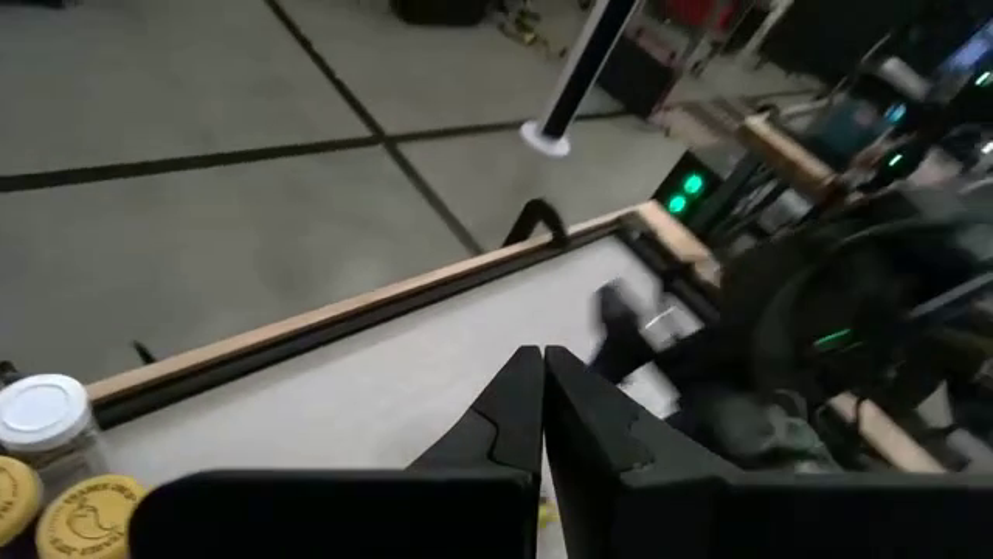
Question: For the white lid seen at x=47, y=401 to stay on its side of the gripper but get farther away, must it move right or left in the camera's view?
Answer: left

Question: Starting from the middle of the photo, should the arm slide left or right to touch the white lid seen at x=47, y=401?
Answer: left

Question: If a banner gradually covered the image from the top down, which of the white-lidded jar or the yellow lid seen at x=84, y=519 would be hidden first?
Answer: the white-lidded jar

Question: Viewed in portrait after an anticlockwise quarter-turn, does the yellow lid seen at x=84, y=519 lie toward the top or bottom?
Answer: bottom

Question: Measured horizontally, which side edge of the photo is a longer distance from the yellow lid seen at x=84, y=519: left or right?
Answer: right

